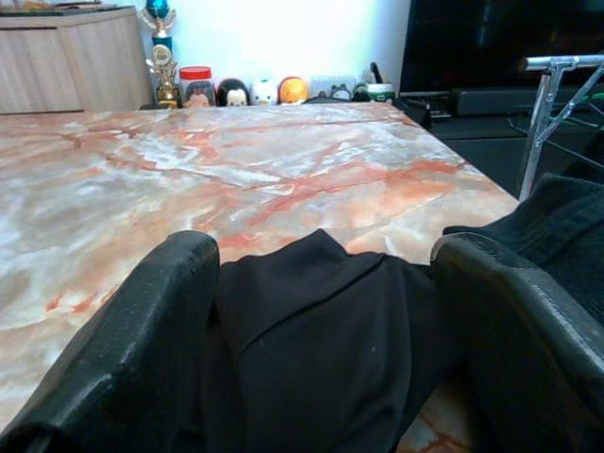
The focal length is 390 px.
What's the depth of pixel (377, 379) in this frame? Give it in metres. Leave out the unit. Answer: 0.149
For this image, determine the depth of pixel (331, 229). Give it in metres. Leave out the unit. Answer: 0.353
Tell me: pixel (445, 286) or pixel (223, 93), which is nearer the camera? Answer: pixel (445, 286)
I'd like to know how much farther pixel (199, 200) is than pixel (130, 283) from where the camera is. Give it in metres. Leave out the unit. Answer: 0.339
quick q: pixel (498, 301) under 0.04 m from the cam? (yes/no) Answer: no
